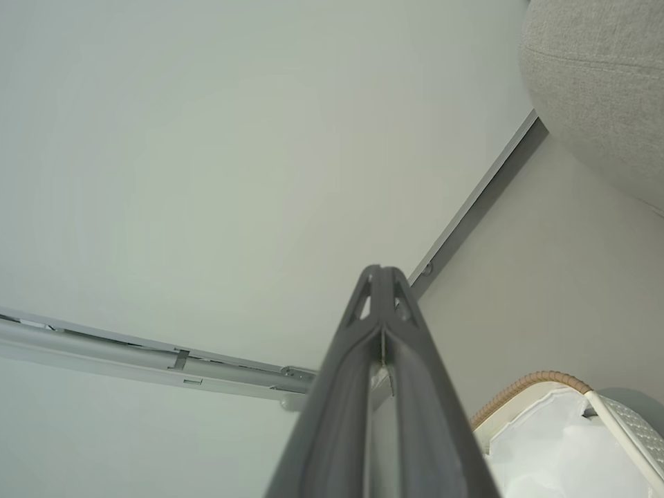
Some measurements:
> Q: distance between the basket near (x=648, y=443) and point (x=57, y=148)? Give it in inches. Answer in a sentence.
My estimate is 33.0 inches.
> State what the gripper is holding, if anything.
The gripper isn't holding anything; its fingers are closed and empty.
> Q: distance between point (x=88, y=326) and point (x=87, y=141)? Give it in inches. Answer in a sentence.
That's roughly 16.8 inches.
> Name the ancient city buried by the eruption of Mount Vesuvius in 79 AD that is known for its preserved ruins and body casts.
Pompeii
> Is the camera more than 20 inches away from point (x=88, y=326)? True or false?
true
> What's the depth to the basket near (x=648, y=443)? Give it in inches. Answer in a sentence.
That's 9.9 inches.
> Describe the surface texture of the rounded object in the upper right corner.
It has a woven, fabric-like texture with a visible seam.
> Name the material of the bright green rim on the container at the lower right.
The rim is tan, not green; it looks woven or braided.
